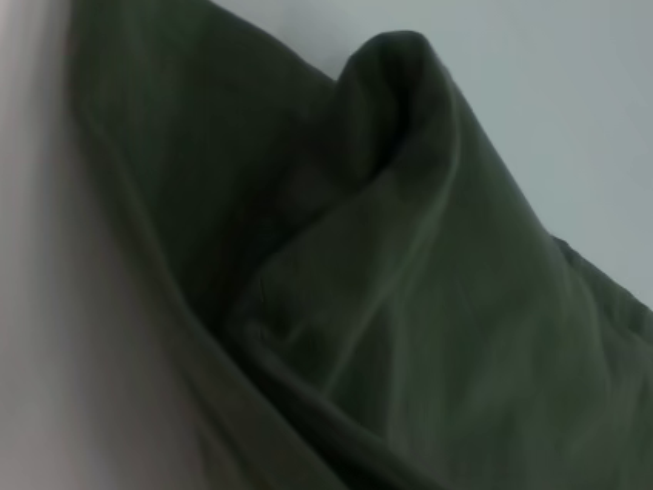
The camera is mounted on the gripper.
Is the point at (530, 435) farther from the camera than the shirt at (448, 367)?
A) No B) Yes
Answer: B
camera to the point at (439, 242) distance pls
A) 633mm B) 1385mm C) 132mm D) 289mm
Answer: D
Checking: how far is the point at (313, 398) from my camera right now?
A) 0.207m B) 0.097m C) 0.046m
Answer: A
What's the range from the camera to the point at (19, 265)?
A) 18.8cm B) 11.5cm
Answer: A
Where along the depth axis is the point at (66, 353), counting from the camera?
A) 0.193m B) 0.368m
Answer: A
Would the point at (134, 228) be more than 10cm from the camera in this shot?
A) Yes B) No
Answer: A
